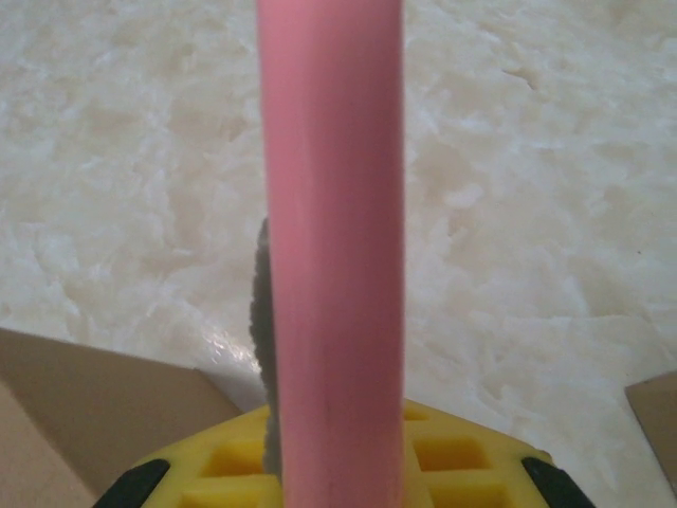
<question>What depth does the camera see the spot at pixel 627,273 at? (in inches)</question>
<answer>9.8 in</answer>
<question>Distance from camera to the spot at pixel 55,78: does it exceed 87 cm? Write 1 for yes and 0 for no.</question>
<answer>0</answer>
